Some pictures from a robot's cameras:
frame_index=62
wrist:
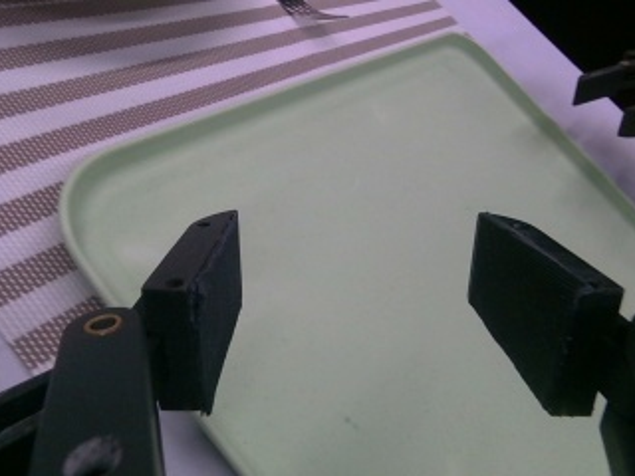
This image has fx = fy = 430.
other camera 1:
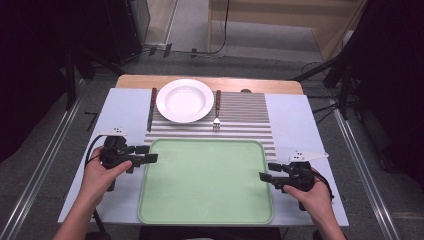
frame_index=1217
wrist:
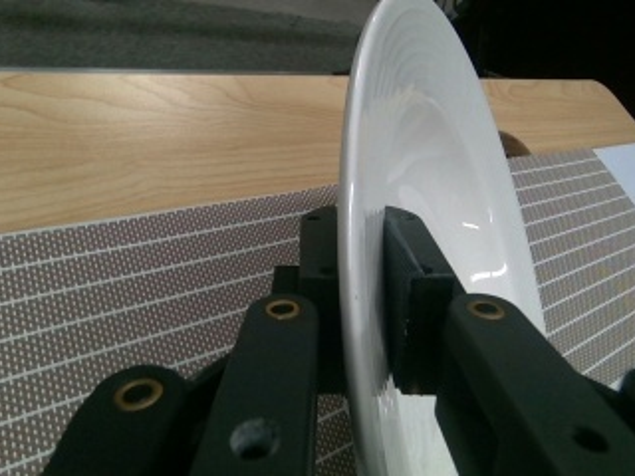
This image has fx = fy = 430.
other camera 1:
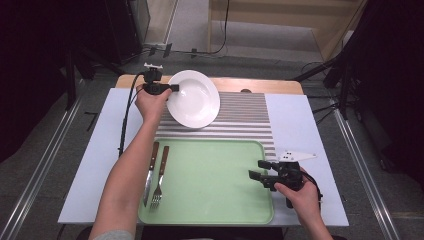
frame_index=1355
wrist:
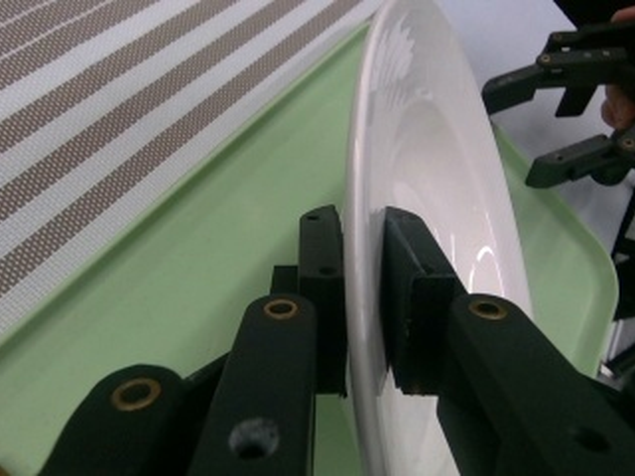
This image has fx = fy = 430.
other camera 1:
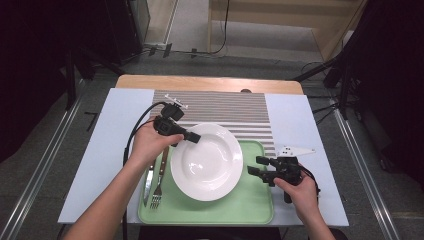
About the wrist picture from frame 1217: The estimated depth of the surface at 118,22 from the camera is 116.7 cm.
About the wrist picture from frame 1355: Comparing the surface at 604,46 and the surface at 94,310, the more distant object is the surface at 604,46.
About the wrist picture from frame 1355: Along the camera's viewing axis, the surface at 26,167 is 18.3 cm out.
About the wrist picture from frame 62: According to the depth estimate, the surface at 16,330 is 13.2 cm from the camera.
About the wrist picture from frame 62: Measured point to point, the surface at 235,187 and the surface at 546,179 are 26.6 cm apart.
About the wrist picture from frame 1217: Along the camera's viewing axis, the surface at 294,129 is 26.8 cm out.
